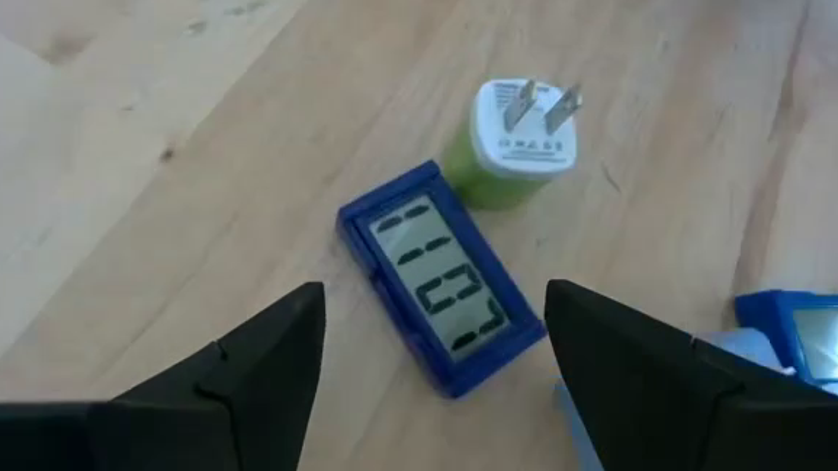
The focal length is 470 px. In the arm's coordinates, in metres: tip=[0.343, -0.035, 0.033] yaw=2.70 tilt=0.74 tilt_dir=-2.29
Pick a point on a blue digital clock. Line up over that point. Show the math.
Blue digital clock: at (440, 278)
Spot straight below the gripper: (406, 312)
Offset right in the picture ≈ 0.010 m
Offset up in the picture ≈ 0.009 m
Picture right, in the arm's axes = (cos(yaw), sin(yaw)) = (cos(2.70), sin(2.70)) = (-0.904, 0.427)
Picture up, in the arm's axes = (-sin(yaw), cos(yaw)) = (-0.427, -0.904)
Move = offset right * picture right + offset up * picture up = 0.010 * (-0.904, 0.427) + 0.009 * (-0.427, -0.904) = (-0.013, -0.004) m
Goal = tip + move = (0.343, -0.035) + (-0.013, -0.004) = (0.330, -0.039) m
Length of the move = sqrt((-0.013)^2 + (-0.004)^2) = 0.014 m
Lined up already (within 0.02 m)? 0.014 < 0.02, so yes
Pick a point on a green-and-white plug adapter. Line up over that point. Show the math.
Green-and-white plug adapter: at (517, 144)
Spot straight below the gripper: (406, 312)
Offset right in the picture ≈ 0.026 m
Offset up in the picture ≈ 0.042 m
Picture right, in the arm's axes = (cos(yaw), sin(yaw)) = (cos(2.70), sin(2.70)) = (-0.904, 0.427)
Picture up, in the arm's axes = (-sin(yaw), cos(yaw)) = (-0.427, -0.904)
Move = offset right * picture right + offset up * picture up = 0.026 * (-0.904, 0.427) + 0.042 * (-0.427, -0.904) = (-0.041, -0.027) m
Goal = tip + move = (0.343, -0.035) + (-0.041, -0.027) = (0.302, -0.062) m
Length of the move = sqrt((-0.041)^2 + (-0.027)^2) = 0.049 m
Lined up already (within 0.02 m)? 0.049 >= 0.02, so no
